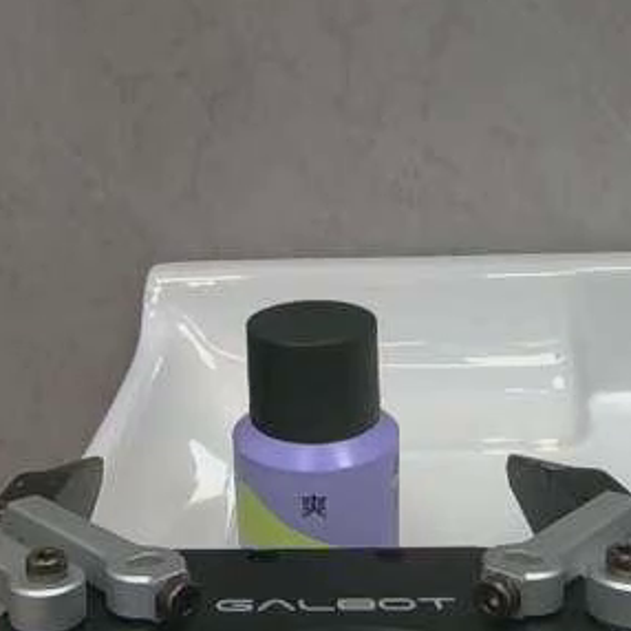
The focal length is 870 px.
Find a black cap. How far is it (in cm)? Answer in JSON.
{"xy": [314, 378], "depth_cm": 21.5}
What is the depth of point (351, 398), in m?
0.22
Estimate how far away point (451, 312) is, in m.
0.43
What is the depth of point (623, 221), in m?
0.45
